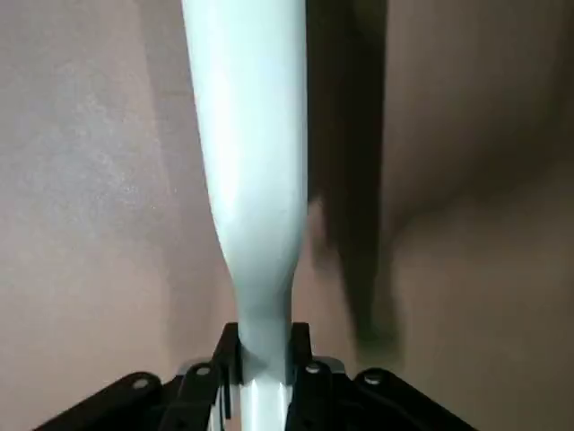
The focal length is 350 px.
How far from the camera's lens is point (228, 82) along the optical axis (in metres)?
0.100

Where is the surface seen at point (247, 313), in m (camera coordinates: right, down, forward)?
(-0.015, 0.036, 0.128)

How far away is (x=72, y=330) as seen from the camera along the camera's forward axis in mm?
237

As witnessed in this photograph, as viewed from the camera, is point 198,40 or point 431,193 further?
point 431,193

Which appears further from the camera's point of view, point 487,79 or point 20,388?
point 20,388

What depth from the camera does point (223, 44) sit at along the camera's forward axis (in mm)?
97

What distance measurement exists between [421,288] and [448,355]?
57 millimetres

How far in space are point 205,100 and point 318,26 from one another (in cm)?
8.0

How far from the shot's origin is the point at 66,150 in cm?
18.6

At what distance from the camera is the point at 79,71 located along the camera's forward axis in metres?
0.169

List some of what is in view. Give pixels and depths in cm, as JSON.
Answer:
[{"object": "brush", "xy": [249, 171], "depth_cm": 10.9}]

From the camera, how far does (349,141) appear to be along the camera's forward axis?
6.89 inches

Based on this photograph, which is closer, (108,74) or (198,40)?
(198,40)

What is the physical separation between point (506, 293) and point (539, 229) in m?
0.043

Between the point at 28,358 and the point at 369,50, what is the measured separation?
0.991 feet

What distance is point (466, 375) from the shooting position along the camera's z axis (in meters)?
0.232

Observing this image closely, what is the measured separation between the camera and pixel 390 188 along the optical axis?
18.3 centimetres

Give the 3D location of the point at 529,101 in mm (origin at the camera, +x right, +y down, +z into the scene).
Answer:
(114, -55, 163)
